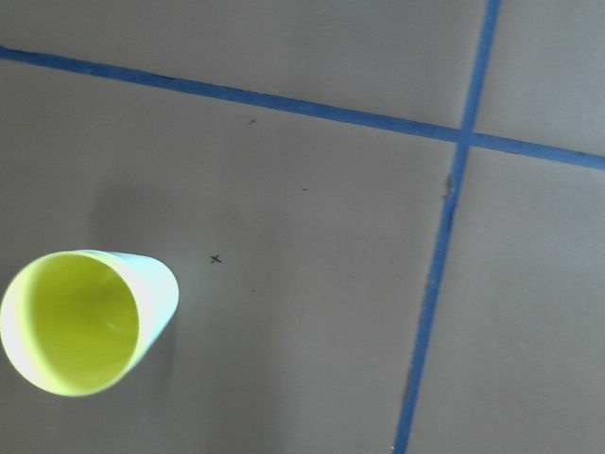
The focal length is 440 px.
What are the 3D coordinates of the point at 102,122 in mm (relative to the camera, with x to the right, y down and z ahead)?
(-151, -77, 328)

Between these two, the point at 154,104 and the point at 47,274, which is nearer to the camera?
the point at 47,274

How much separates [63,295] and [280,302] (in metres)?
0.14

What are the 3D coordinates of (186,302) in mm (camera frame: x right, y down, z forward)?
(-88, 58, 330)

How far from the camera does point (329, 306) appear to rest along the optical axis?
33.0 centimetres

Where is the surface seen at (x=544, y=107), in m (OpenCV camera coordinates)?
(0.179, -0.088, 0.325)

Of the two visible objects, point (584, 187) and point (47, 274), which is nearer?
point (47, 274)

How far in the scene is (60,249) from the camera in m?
0.33

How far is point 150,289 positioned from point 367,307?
15.7 centimetres

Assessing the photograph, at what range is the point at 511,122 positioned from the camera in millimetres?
325

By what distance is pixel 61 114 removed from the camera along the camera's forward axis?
0.33 meters

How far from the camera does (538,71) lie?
1.064 ft

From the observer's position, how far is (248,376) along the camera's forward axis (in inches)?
13.03

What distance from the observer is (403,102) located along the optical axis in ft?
1.07

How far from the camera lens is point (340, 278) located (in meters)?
0.33

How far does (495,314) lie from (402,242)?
0.292ft

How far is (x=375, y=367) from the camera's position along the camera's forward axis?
330mm

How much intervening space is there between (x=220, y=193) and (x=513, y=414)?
0.911 feet

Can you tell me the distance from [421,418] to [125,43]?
1.178ft
